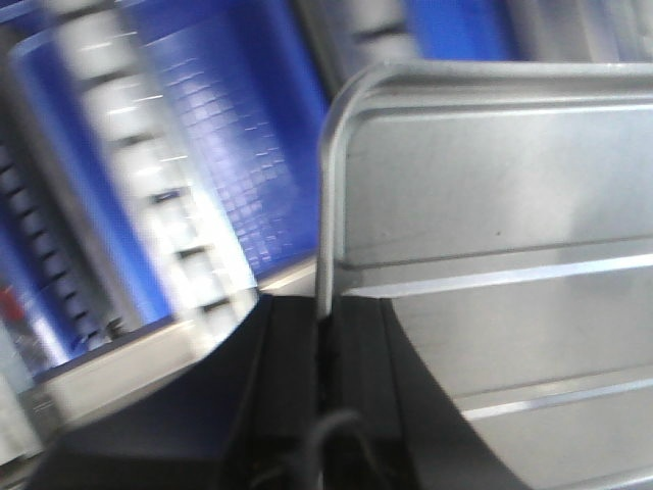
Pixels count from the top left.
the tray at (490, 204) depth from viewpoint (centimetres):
14.5
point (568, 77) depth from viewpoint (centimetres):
13.2
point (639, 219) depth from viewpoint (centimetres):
16.1
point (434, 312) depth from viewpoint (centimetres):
15.3
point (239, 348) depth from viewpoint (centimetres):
9.2
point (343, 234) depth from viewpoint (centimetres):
13.4
